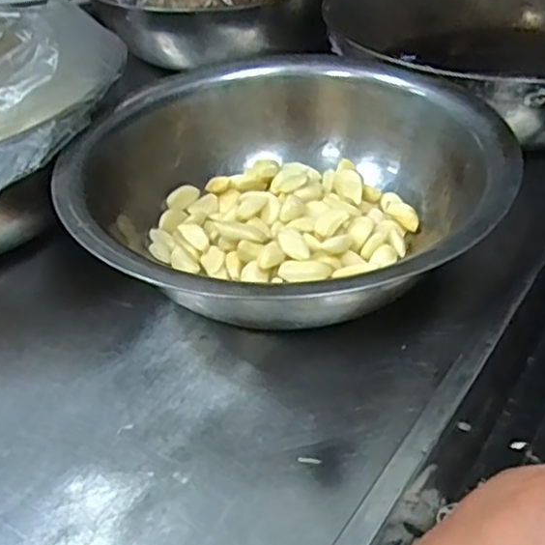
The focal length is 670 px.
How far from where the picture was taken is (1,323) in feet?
1.479

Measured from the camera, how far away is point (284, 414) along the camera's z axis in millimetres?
368

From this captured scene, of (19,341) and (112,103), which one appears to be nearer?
(19,341)

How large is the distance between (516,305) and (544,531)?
0.197 meters

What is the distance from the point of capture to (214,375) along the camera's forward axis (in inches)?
15.51

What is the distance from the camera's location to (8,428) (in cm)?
37.5

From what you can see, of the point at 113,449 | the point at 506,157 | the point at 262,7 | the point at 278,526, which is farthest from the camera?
the point at 262,7

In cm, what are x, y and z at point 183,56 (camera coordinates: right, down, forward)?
(-9.6, -23.3, 73.6)

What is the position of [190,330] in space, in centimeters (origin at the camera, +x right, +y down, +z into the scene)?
(-5.2, 3.7, 42.6)

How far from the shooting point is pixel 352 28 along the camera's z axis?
2.192ft

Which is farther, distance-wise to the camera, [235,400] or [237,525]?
[235,400]

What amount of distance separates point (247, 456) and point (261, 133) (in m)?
0.289

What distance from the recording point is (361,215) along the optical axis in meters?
0.482

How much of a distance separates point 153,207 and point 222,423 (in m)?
0.185

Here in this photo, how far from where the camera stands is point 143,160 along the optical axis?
19.11 inches

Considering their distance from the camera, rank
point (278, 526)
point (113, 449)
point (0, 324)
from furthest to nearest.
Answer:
point (0, 324) > point (113, 449) > point (278, 526)

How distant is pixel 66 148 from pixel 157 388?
16.9 centimetres

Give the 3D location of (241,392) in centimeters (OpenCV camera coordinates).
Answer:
(-1.8, 6.9, 38.2)

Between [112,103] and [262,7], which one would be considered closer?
[112,103]

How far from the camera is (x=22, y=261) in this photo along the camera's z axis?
0.516 metres

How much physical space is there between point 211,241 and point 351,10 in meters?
0.343

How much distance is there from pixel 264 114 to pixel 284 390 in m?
0.249

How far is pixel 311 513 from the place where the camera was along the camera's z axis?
0.320 metres
